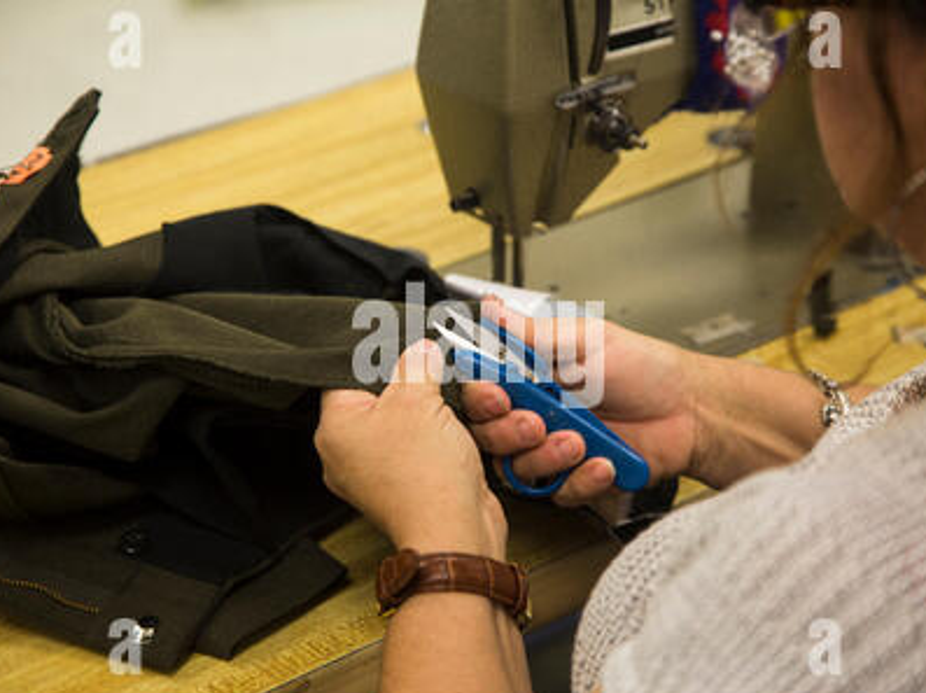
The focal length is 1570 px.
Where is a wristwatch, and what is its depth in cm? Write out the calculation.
Pixel: (453, 577)
Opposite edges: (376, 575), (528, 586)
Span in the image = √((528 − 376)² + (586 − 575)²) = 152 px
True span ≈ 6.2 cm
Depth = focal length × true span ÷ span in the image = 1570 × 6.2 ÷ 152 = 64.0 cm
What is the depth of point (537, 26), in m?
0.772
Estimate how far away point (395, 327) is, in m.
0.721
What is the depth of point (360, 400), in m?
0.690
